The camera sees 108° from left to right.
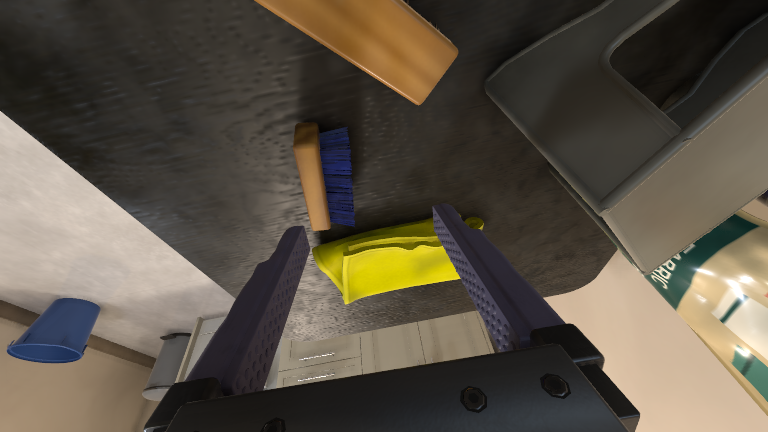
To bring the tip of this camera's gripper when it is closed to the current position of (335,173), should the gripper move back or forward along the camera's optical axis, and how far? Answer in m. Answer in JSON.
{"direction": "forward", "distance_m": 0.063}

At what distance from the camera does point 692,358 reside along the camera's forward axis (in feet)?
1.340

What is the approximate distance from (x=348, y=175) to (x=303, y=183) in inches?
1.50

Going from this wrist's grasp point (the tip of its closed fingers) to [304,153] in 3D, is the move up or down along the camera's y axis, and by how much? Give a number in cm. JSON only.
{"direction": "up", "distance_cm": 5.4}

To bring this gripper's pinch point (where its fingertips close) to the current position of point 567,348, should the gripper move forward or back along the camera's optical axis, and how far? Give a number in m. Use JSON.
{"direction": "back", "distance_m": 0.101}

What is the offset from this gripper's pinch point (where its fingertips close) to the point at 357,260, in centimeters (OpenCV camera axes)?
(-2.4, 4.8, 17.5)

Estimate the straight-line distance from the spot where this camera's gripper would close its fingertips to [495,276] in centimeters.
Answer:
8.6

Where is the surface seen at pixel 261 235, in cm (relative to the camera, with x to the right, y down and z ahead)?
(-14.2, 2.3, 32.4)

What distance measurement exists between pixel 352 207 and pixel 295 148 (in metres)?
0.077

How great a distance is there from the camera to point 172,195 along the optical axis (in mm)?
269

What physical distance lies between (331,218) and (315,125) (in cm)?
8.9

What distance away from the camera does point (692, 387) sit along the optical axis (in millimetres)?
418

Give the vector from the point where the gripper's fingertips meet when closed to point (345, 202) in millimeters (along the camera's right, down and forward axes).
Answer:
(-27, -19, 85)

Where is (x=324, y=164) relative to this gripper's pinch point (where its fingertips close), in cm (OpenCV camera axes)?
(-4.0, -4.9, 5.9)

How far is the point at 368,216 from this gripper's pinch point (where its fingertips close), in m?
0.156

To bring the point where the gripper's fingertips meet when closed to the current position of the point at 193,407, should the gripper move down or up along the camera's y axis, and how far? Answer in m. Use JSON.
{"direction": "down", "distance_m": 0.032}

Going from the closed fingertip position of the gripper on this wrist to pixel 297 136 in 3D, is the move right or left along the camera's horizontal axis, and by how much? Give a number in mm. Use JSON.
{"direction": "left", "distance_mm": 58}

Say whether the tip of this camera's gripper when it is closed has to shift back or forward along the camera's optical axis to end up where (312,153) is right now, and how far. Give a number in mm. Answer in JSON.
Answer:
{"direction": "forward", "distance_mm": 44}

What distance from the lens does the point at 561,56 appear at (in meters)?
0.181

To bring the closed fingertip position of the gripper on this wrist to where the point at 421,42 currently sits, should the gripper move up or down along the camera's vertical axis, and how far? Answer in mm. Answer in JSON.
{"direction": "up", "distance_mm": 106}
